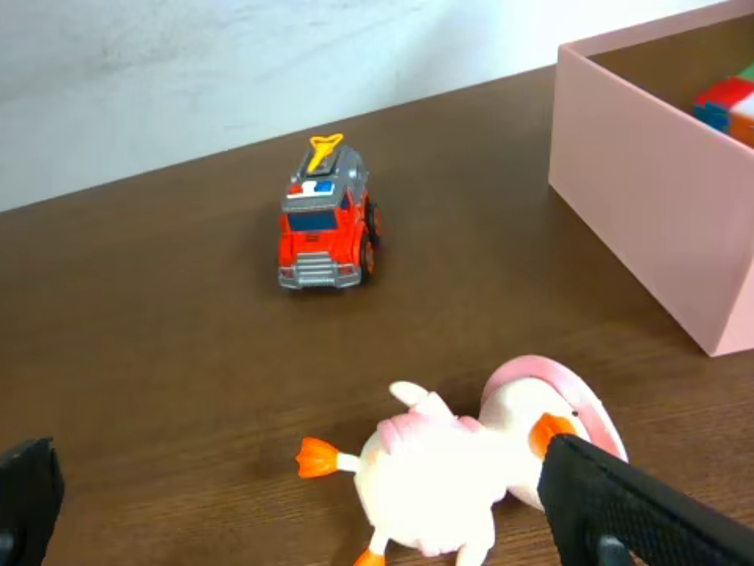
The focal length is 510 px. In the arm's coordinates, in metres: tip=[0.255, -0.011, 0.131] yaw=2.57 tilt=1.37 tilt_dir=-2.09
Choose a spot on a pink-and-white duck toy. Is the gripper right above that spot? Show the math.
Pink-and-white duck toy: at (461, 464)
Spot straight below the gripper: below the picture
Offset right in the picture ≈ 0.038 m
Offset up in the picture ≈ 0.055 m
Picture right, in the arm's axes = (cos(yaw), sin(yaw)) = (cos(2.57), sin(2.57)) = (-0.841, 0.541)
Picture up, in the arm's axes = (-sin(yaw), cos(yaw)) = (-0.541, -0.841)
Move = offset right * picture right + offset up * picture up = 0.038 * (-0.841, 0.541) + 0.055 * (-0.541, -0.841) = (-0.062, -0.026) m
Goal = tip + move = (0.255, -0.011) + (-0.062, -0.026) = (0.193, -0.037) m
Distance to move = sqrt((-0.062)^2 + (-0.026)^2) = 0.067 m
Lined up (within 0.02 m)? 0.067 >= 0.02, so no
